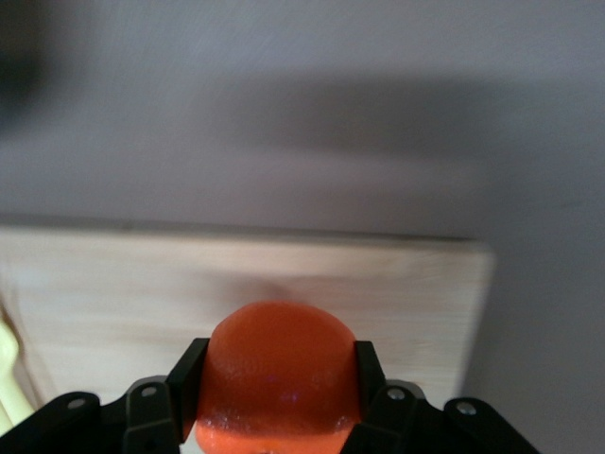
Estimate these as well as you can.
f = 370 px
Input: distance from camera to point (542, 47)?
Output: 153 millimeters or so.
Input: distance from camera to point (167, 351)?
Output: 209 millimeters or so.
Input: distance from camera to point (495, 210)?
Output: 182 millimeters or so.
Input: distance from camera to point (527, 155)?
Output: 171 millimeters or so.
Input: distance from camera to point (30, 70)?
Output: 165 millimeters or so.
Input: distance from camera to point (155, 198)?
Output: 186 millimeters or so.
